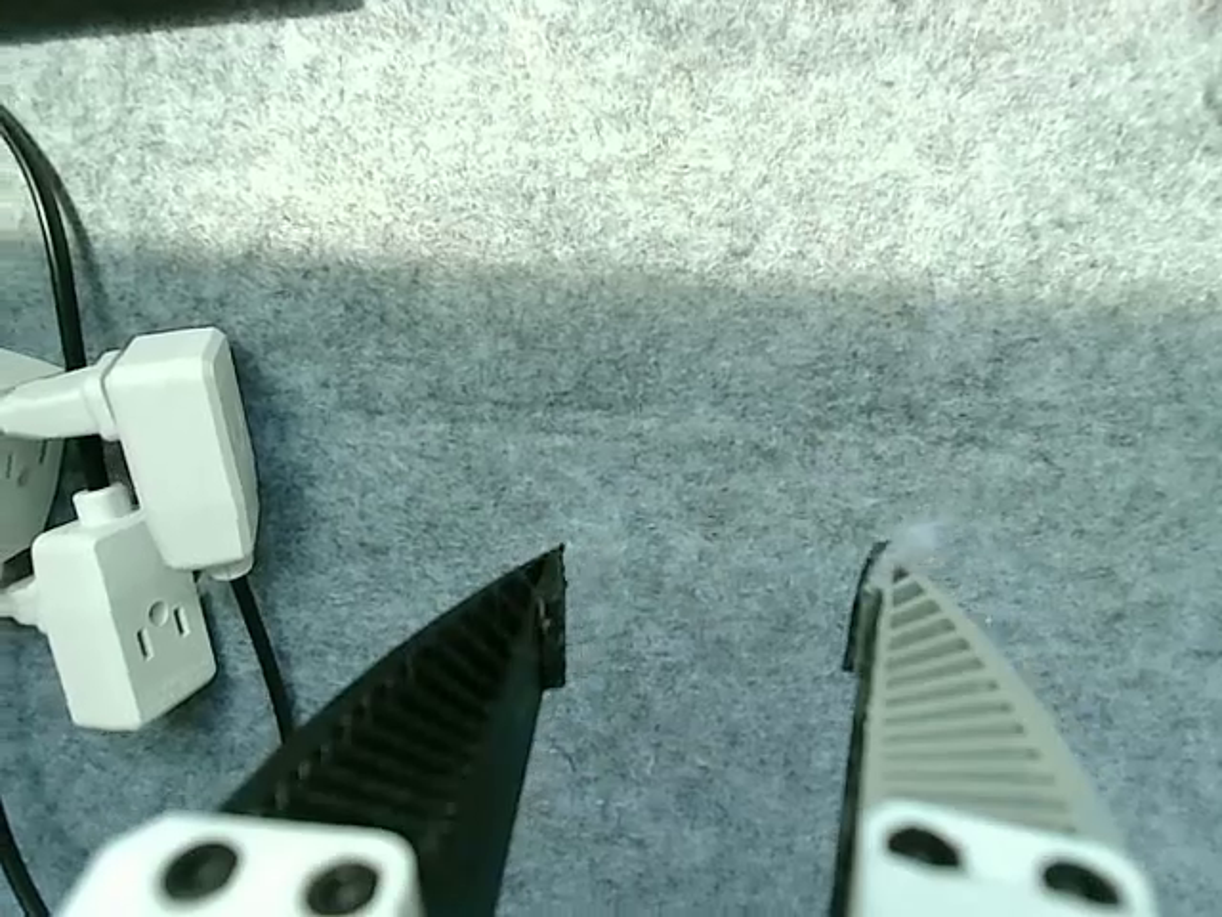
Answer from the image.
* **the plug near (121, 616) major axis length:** 1.9 inches
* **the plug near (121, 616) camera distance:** 7.6 inches
